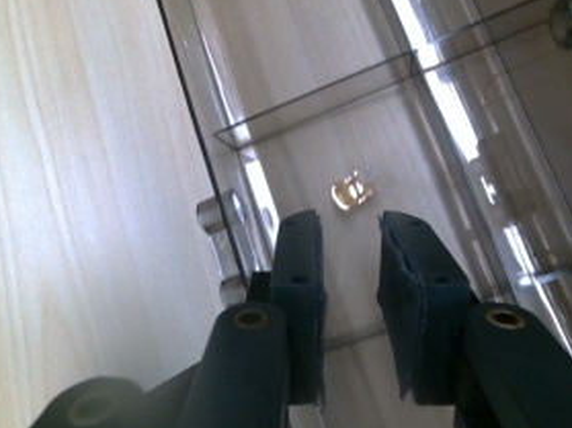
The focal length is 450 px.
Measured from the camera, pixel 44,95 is 18 cm away.
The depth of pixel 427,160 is 14 cm.
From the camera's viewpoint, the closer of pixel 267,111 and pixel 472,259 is pixel 472,259.
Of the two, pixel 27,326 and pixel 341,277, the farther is pixel 27,326.
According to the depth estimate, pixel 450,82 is 14 cm from the camera.
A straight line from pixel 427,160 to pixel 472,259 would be 3 cm long.
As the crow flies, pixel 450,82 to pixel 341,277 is 7 cm.
